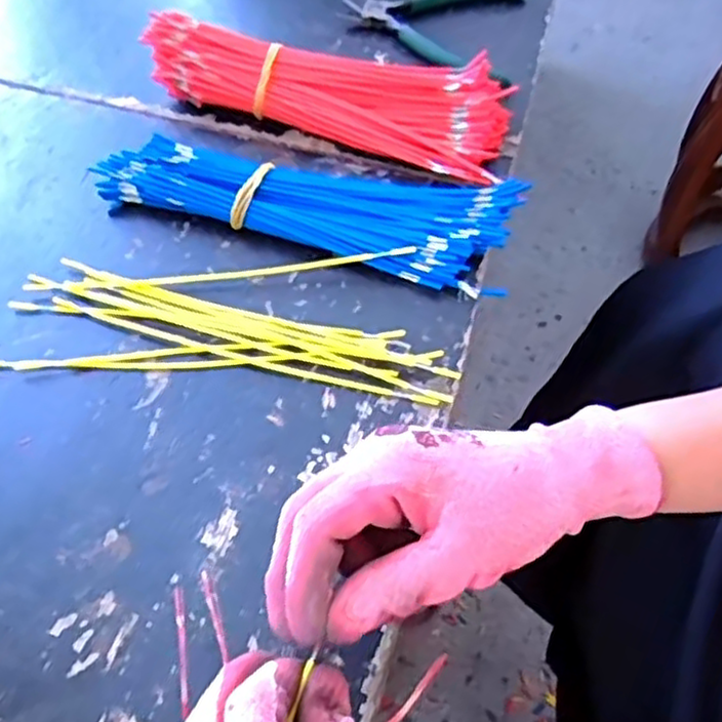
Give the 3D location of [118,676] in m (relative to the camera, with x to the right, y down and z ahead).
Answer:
(-0.107, 0.139, 0.330)

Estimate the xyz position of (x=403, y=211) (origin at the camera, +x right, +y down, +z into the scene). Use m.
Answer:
(0.026, -0.092, 0.458)

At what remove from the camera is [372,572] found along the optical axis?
0.910ft

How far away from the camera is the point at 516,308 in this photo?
3.725 ft

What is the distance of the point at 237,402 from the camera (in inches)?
15.97

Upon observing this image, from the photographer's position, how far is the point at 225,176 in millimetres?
467

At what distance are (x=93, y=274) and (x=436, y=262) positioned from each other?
0.675 ft

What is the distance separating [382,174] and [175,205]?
136 mm

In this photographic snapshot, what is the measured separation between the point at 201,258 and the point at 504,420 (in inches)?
26.03

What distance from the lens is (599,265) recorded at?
1.16 metres

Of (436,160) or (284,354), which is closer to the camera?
(284,354)

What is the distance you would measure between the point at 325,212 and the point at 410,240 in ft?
0.18

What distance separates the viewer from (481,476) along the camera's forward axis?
0.921 ft

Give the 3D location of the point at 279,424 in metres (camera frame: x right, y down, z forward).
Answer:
(-0.044, 0.034, 0.399)

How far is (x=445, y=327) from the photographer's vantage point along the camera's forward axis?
43.1 centimetres

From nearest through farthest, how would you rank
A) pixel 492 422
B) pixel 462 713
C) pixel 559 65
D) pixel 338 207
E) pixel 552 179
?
pixel 338 207 < pixel 462 713 < pixel 492 422 < pixel 552 179 < pixel 559 65

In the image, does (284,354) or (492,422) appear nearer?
(284,354)

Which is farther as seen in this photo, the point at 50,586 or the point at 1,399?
the point at 1,399

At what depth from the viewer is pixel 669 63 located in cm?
145.9

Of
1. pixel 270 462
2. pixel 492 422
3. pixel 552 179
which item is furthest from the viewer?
pixel 552 179

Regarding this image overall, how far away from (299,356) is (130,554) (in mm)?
135

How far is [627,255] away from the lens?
116.6 cm

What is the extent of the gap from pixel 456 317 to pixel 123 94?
0.978 ft
